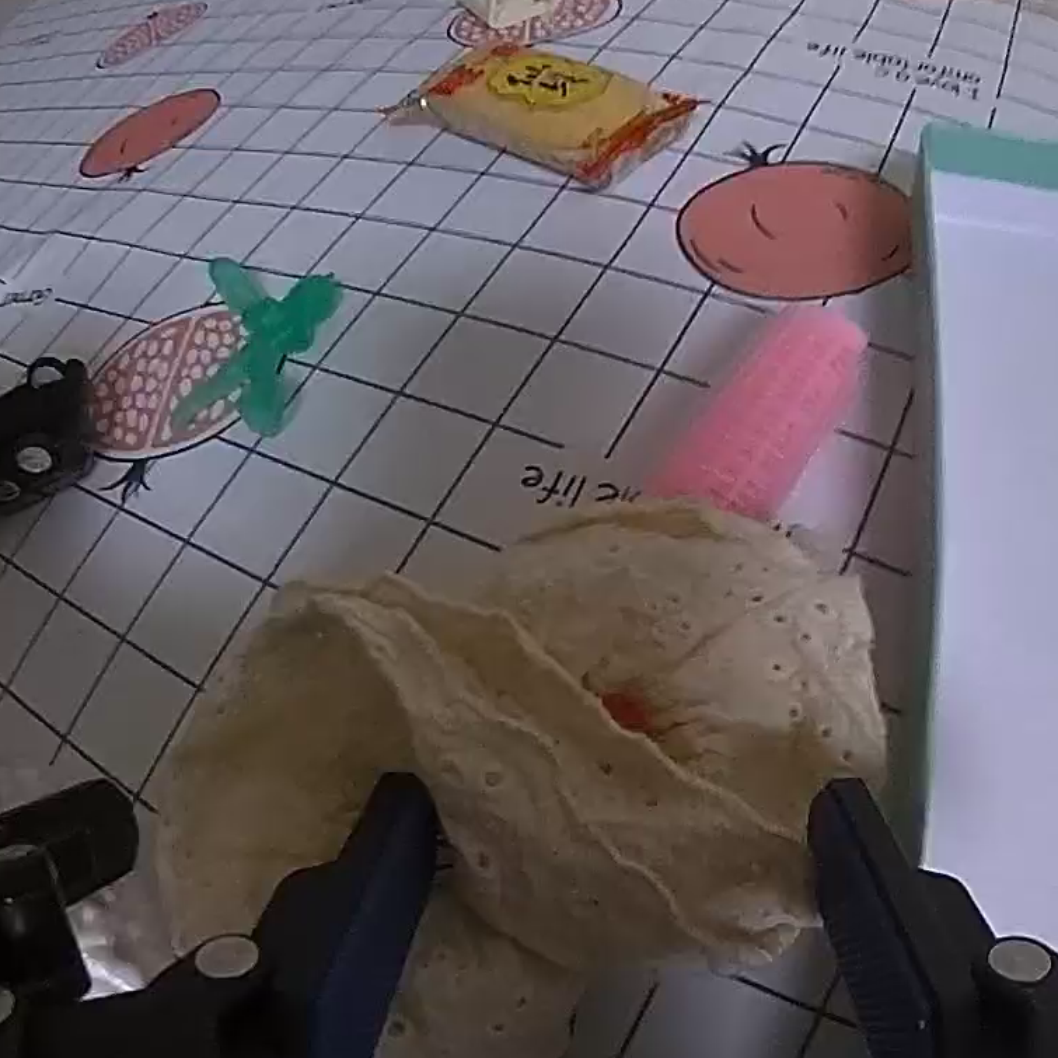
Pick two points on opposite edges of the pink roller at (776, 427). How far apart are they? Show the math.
Actual span ≈ 2.4 cm
Opposite edges: (718, 385), (813, 453)
Apparent span = sqrt((813 - 718)^2 + (453 - 385)^2) = 117 px
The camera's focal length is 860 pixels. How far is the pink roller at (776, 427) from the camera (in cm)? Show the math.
Depth = focal length * actual span / apparent span = 860 * 2.4 / 117 = 17.6 cm
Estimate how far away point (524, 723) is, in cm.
10.8
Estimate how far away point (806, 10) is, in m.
0.294
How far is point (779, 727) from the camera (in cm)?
11.7
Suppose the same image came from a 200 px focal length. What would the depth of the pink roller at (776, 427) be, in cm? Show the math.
Depth = focal length * actual span / apparent span = 200 * 2.4 / 117 = 4.1 cm
